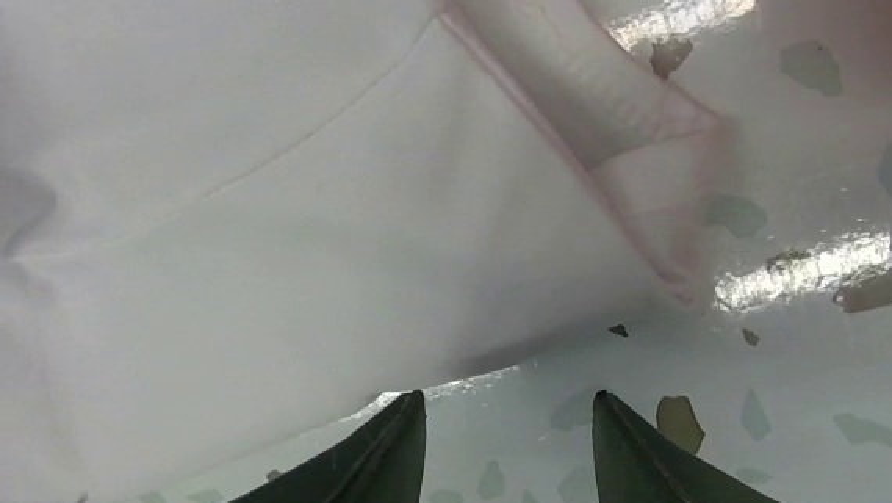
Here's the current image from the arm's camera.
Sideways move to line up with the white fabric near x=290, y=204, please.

left by 6.2cm

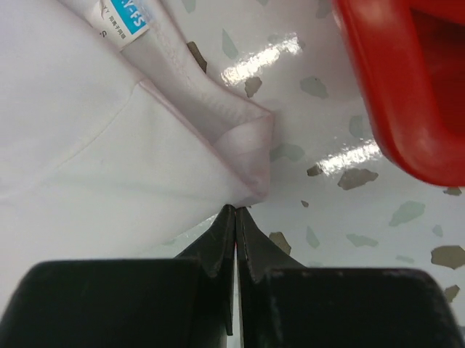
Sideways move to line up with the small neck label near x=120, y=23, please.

left by 6.2cm

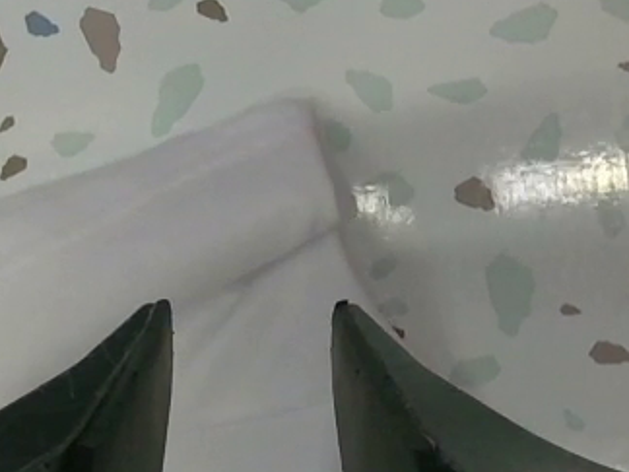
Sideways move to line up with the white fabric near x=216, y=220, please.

left by 1.0cm

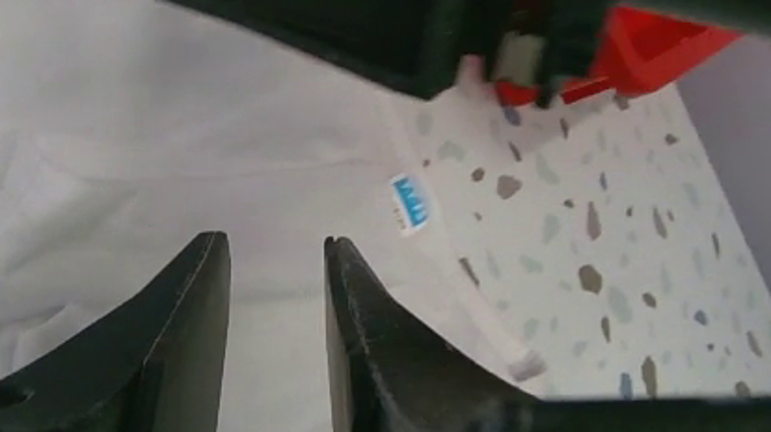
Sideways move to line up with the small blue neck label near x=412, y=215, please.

right by 5.1cm

